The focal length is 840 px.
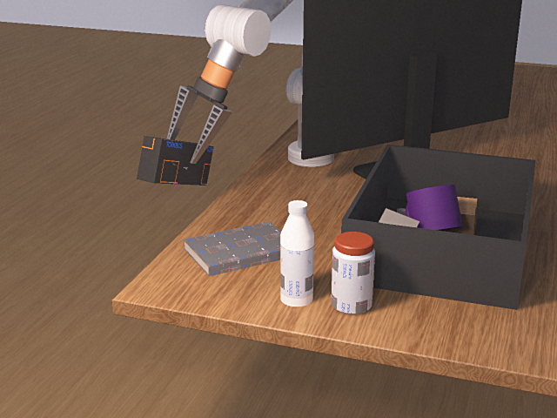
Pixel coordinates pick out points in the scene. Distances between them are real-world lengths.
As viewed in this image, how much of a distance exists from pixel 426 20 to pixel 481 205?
414mm

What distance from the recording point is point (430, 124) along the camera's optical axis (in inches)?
74.02

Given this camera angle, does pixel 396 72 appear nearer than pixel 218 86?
No

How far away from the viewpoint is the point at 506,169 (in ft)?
5.58

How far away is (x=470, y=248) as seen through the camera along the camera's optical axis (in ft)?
4.48

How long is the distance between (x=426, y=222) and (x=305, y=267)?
0.25 meters

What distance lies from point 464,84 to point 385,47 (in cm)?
25.8

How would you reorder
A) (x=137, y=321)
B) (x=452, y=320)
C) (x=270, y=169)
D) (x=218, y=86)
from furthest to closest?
(x=137, y=321) > (x=270, y=169) > (x=218, y=86) > (x=452, y=320)

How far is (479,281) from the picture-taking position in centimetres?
138.4

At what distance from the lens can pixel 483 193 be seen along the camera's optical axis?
1735 millimetres

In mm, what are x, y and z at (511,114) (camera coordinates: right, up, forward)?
(651, 264, 2361)

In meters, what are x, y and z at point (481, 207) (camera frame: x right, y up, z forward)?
(0.421, 0.003, 1.748)

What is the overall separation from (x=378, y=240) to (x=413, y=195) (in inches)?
5.22

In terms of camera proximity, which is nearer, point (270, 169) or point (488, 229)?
point (488, 229)

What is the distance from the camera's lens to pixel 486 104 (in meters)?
1.98

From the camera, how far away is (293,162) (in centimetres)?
198.7

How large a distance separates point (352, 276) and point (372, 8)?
2.133ft

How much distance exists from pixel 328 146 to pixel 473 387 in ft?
3.21

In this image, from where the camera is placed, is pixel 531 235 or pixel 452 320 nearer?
pixel 452 320

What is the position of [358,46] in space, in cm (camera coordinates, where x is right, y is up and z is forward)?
(16.4, 33.4, 173.6)

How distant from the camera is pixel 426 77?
5.987 feet

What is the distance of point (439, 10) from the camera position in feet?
5.95

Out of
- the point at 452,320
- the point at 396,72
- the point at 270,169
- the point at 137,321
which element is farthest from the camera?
the point at 137,321
